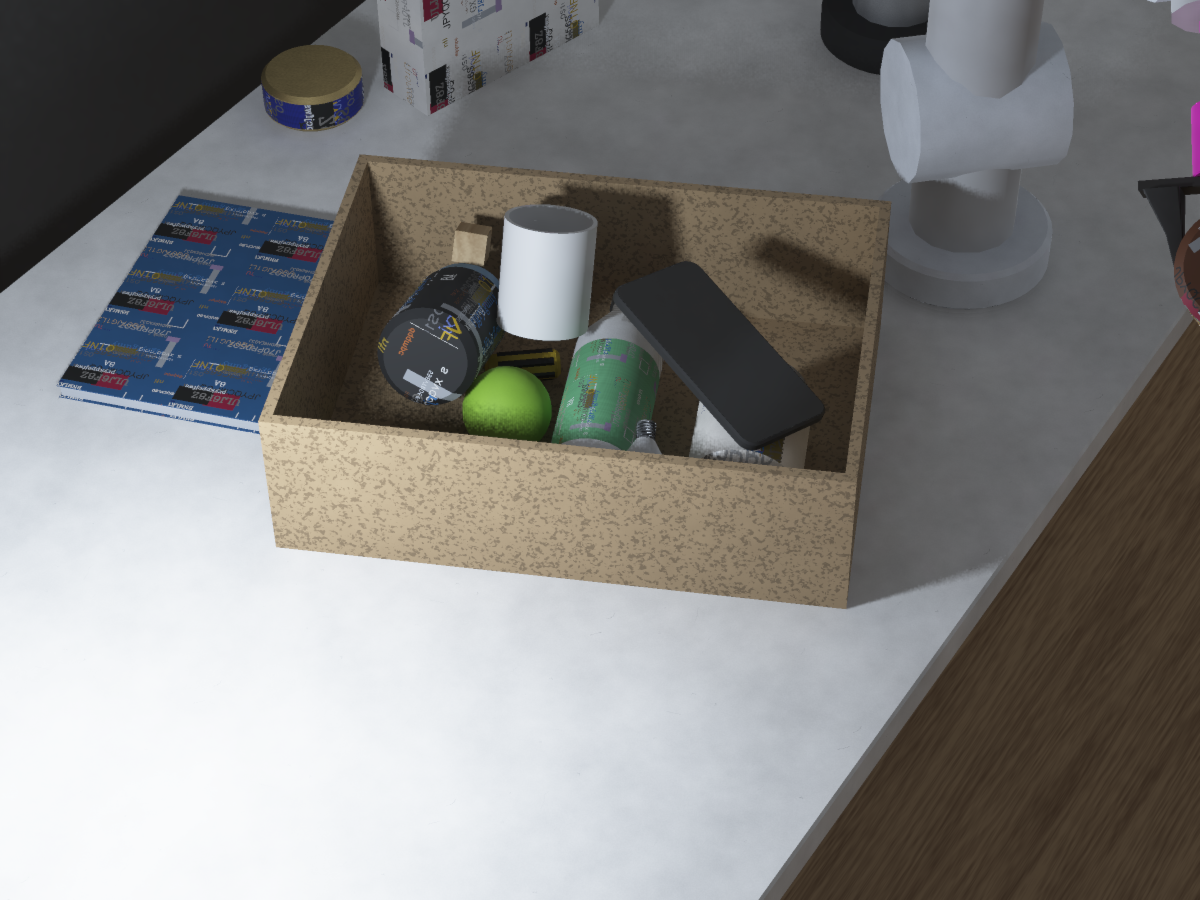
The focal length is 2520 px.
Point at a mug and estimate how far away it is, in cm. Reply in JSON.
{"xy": [546, 272], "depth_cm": 178.4}
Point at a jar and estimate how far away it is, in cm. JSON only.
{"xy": [442, 335], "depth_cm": 177.4}
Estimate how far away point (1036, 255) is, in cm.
194.2
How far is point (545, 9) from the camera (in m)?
2.173
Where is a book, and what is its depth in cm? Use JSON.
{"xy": [202, 315], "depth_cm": 193.4}
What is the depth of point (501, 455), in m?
1.672
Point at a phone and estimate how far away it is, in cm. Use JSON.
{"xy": [719, 355], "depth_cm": 175.3}
